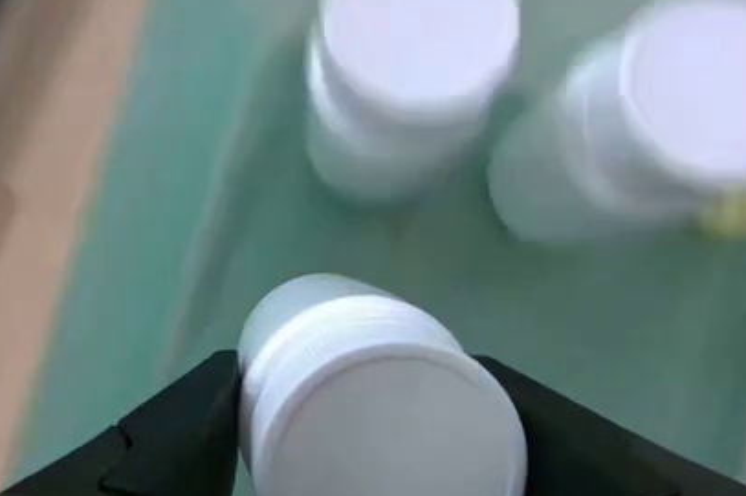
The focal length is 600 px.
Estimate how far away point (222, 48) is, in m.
0.18
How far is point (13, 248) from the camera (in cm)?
17.5
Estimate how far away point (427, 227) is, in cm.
17.5
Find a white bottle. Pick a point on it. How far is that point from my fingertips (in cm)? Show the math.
Where the fingertips would meet: pixel (362, 388), depth: about 11.0 cm
White bottle: pixel (675, 119), depth: about 10.4 cm
Forward = object depth - fingertip depth = 10.4 - 11.0 = -0.6 cm
Right of the fingertips: about 5.5 cm
Down from the fingertips: about -4.8 cm
Distance = sqrt(forward^2 + right^2 + down^2) = sqrt((-0.6)^2 + 5.5^2 + (-4.8)^2) = 7.3 cm
